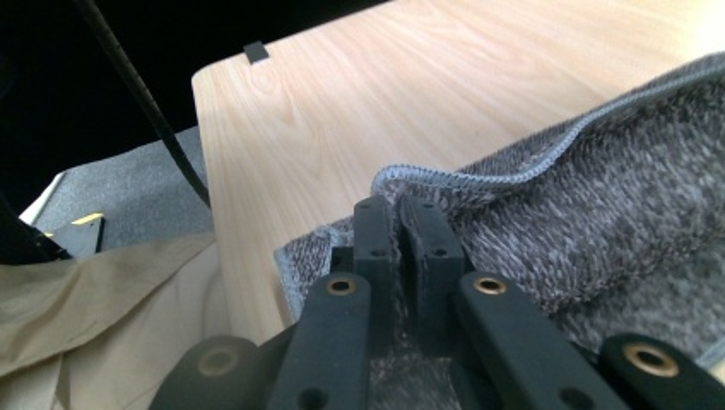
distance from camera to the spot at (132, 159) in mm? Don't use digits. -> One thousand six hundred fifteen millimetres.
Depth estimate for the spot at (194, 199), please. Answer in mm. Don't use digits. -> One thousand three hundred forty-three millimetres.
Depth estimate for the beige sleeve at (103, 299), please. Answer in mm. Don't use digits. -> Two hundred sixty-three millimetres.
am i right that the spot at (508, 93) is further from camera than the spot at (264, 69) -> No.
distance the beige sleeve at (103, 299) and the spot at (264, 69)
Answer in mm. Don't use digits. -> Two hundred forty-five millimetres.
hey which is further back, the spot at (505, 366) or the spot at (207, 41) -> The spot at (207, 41).
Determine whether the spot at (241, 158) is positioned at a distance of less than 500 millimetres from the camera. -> Yes.
